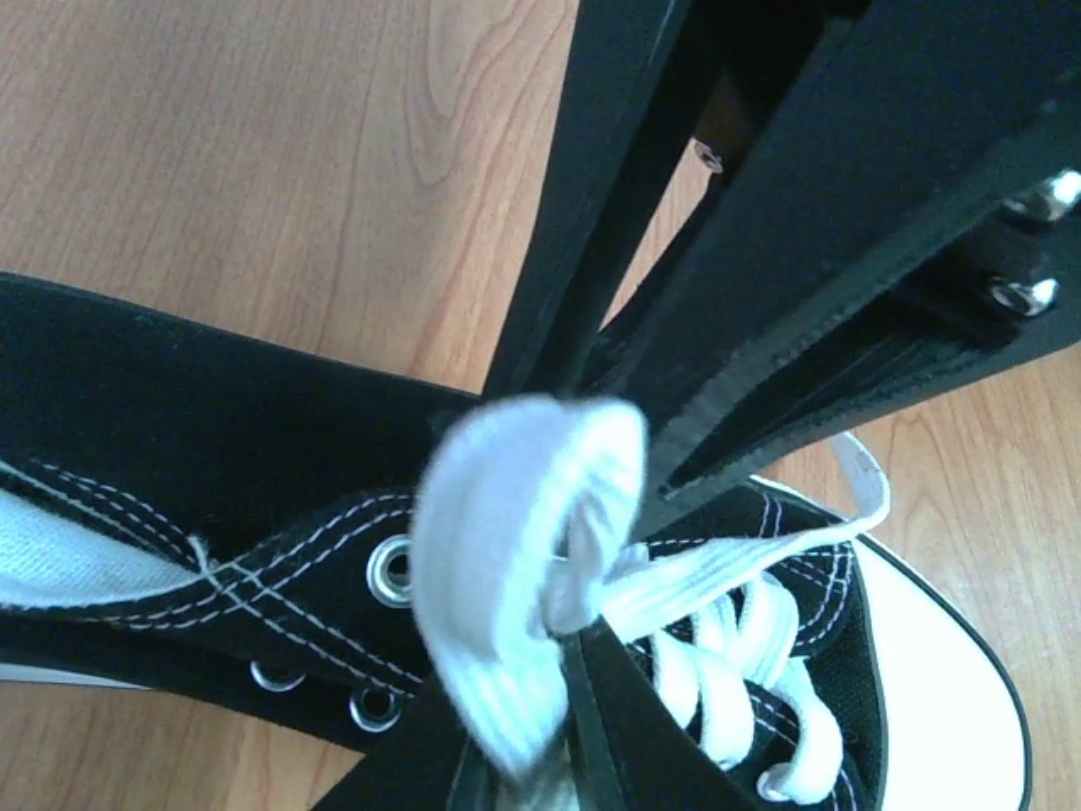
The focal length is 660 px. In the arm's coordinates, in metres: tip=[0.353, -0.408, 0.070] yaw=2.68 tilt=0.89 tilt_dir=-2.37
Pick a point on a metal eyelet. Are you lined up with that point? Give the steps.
Metal eyelet: pixel (389, 565)
Spot straight below the gripper: (539, 647)
Error right in the image ≈ -0.023 m
Error up in the image ≈ 0.010 m
Image right, in the arm's axes = (cos(yaw), sin(yaw)) = (cos(2.68), sin(2.68)) = (-0.895, 0.445)
Image up, in the arm's axes = (-sin(yaw), cos(yaw)) = (-0.445, -0.895)
Move = error right × image right + error up × image up = -0.023 × (-0.895, 0.445) + 0.010 × (-0.445, -0.895) = (0.016, -0.019) m
New position = tip + move = (0.353, -0.408) + (0.016, -0.019) = (0.369, -0.427) m
Distance to move = √(0.016² + (-0.019)²) = 0.025 m
Lined up (within 0.02 m)? 0.025 ≥ 0.02, so no
